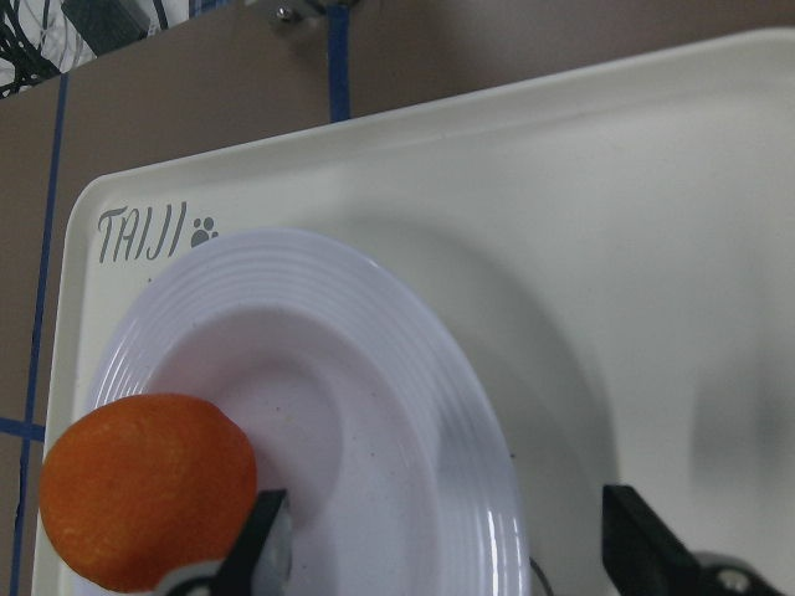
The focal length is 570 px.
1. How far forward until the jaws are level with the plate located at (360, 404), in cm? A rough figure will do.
About 7cm
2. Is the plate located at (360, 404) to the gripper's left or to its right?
Left
